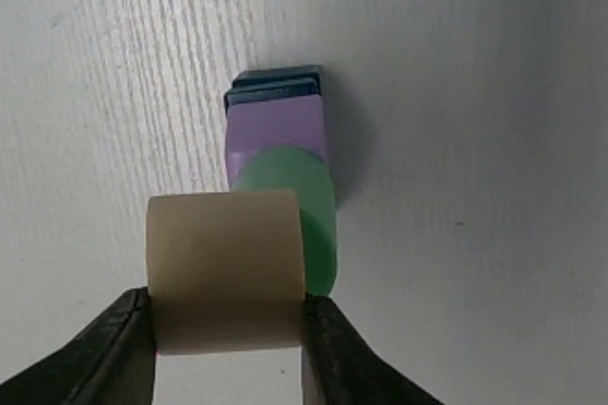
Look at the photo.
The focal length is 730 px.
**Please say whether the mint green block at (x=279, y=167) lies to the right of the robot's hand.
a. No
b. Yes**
b.

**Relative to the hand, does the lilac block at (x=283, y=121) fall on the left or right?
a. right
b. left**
a.

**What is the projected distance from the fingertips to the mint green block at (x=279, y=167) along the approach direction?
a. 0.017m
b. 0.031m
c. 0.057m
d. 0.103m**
c.

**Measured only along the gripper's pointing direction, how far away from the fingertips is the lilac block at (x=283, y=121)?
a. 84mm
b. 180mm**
a.

